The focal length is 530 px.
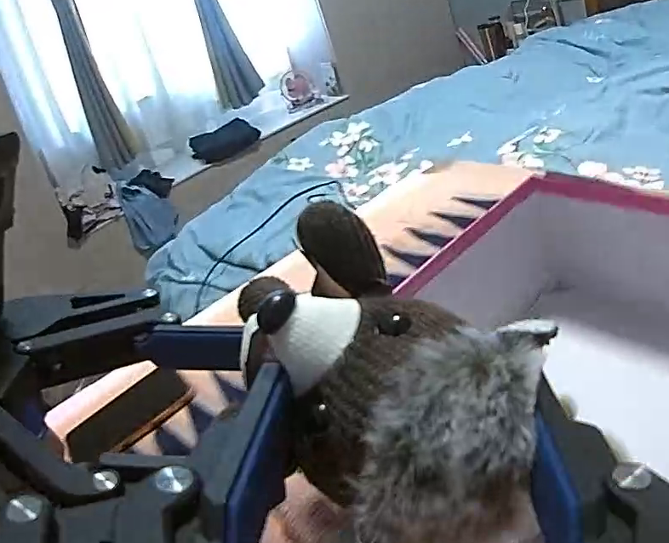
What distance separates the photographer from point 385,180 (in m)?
1.040

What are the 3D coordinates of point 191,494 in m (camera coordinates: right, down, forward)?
(-0.024, 0.036, 0.079)

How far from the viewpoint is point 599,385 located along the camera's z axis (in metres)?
0.308

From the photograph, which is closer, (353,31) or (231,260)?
(231,260)

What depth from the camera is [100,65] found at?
6.957 ft

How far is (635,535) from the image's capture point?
0.061 meters

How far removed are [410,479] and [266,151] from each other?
2.337 metres

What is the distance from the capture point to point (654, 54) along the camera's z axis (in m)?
1.105

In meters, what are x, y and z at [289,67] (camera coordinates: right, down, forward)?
(-0.250, -1.051, 2.581)

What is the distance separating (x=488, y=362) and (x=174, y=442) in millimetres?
375

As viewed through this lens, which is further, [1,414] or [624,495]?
[1,414]

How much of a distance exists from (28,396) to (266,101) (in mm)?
2543

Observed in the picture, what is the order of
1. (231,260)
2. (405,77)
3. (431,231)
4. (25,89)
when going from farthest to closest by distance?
(405,77) → (25,89) → (231,260) → (431,231)

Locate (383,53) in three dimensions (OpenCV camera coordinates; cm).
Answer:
(23.2, -111.7, 252.0)

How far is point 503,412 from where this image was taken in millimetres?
97

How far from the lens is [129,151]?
88.74 inches

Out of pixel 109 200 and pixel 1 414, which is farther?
pixel 109 200

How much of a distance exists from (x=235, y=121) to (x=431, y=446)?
2.464 metres

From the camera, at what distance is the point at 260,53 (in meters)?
2.456

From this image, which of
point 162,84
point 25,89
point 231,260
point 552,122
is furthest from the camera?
point 162,84

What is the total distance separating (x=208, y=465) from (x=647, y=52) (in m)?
1.506

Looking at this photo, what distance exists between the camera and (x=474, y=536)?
0.095 meters

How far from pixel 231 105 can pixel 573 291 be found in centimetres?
236.0
